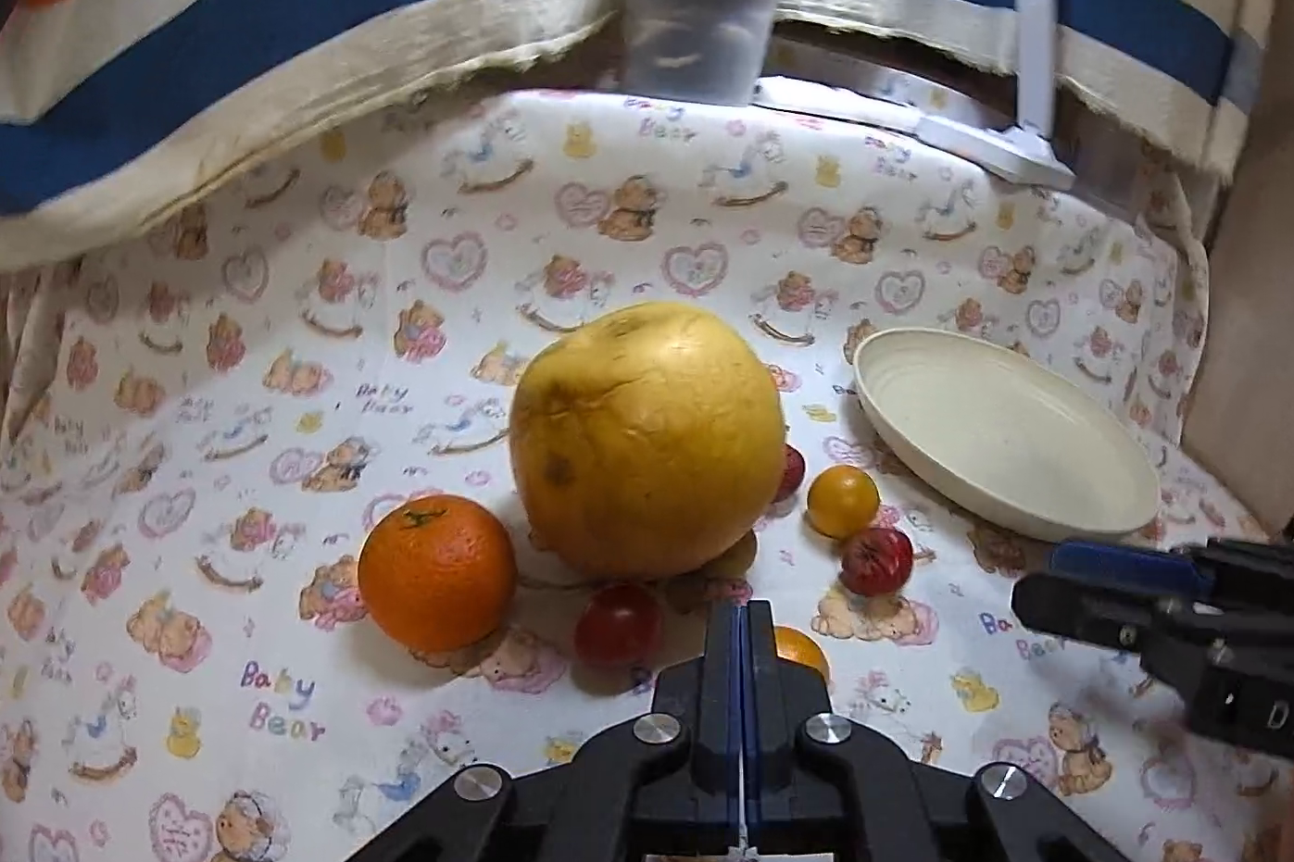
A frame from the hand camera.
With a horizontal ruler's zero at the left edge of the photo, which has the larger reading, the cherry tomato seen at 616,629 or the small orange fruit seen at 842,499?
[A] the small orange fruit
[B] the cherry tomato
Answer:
A
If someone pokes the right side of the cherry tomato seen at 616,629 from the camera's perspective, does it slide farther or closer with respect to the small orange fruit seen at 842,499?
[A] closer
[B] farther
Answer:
B
